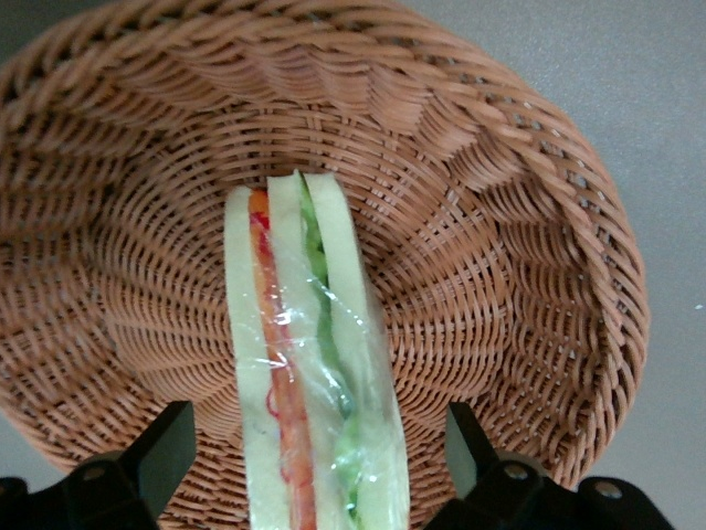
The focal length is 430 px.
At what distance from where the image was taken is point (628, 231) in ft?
0.457

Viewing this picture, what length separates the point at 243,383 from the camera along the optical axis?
5.68 inches

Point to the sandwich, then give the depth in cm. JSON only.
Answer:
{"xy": [308, 364], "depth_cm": 14.2}

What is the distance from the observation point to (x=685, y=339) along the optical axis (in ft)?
0.736

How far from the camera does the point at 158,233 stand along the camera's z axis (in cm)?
20.3

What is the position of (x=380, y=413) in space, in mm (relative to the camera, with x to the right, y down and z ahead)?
(9, 49, 140)

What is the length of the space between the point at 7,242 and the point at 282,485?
0.157 m

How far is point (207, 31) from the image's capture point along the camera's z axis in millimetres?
124

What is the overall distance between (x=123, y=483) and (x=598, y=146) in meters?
0.206

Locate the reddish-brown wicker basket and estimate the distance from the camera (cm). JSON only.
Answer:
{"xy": [496, 221], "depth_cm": 18.7}

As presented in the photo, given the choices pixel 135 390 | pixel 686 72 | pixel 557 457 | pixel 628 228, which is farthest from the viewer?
pixel 135 390

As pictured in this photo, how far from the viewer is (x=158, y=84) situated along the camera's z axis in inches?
5.92

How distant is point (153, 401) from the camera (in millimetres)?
259

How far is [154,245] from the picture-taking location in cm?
20.5

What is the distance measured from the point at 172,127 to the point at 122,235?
0.203 ft

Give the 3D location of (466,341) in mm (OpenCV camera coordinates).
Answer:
(57, 38, 213)

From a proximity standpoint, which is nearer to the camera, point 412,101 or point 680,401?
point 412,101

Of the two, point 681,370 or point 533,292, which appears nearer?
point 533,292

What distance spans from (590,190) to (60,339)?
9.86 inches
